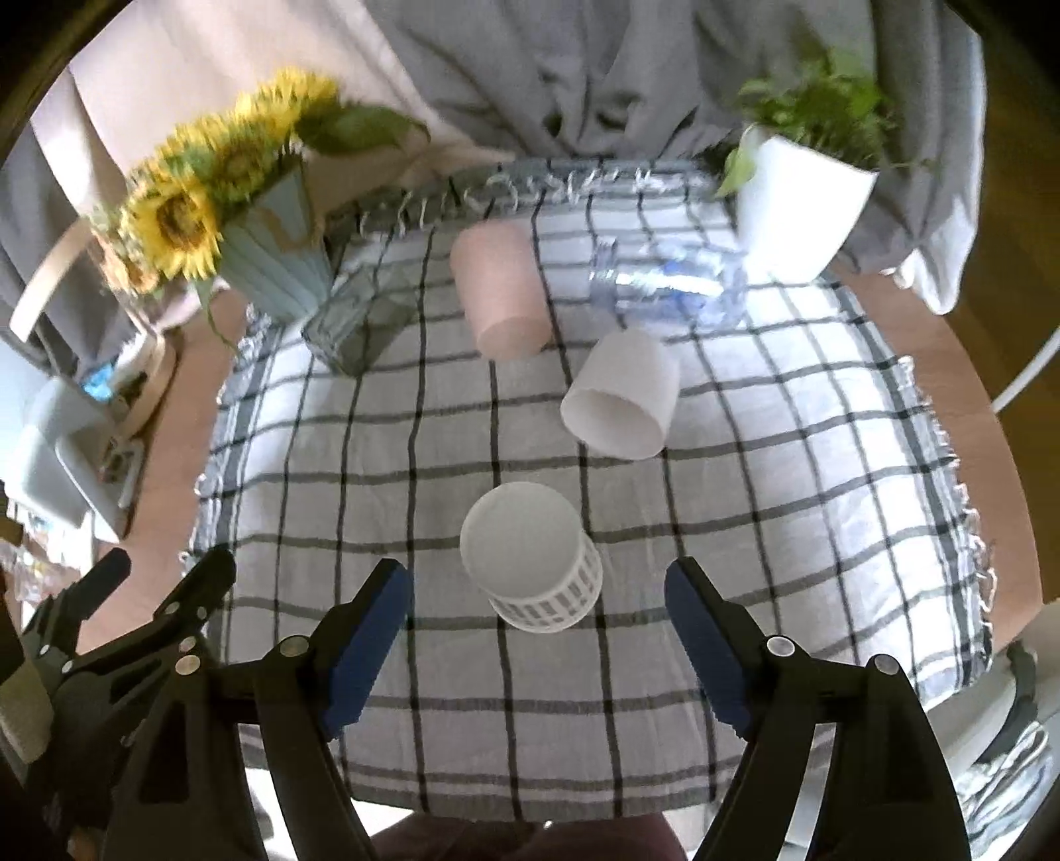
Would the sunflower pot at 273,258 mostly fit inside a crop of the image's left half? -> Yes
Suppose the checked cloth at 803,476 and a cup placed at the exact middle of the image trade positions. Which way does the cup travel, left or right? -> Right
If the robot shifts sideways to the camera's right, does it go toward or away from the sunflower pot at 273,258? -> Away from
